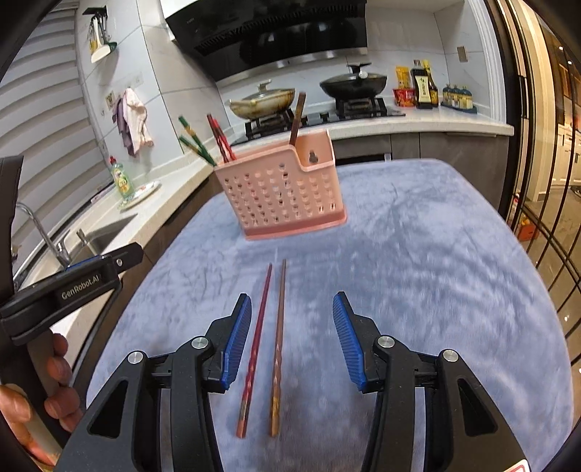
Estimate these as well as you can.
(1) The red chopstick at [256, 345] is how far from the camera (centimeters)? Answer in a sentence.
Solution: The camera is separated from the red chopstick at [256, 345] by 22.9 centimeters.
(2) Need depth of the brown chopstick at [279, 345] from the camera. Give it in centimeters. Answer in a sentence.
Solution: From the lens, the brown chopstick at [279, 345] is about 22.4 centimeters away.
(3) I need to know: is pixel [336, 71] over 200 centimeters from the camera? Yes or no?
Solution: No
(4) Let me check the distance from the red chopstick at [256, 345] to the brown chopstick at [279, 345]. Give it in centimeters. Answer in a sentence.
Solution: The 3D distance between the red chopstick at [256, 345] and the brown chopstick at [279, 345] comes to 2.6 centimeters.
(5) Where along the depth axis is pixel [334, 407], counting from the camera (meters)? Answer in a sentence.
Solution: In camera coordinates, pixel [334, 407] has a depth of 0.158 meters.
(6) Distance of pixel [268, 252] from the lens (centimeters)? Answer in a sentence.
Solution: Pixel [268, 252] sits 35.7 centimeters from the camera.
